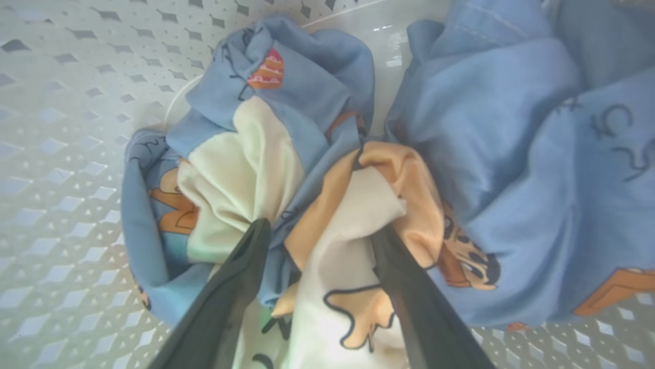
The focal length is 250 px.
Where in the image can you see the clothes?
(317, 154)

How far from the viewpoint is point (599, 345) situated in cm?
10.7
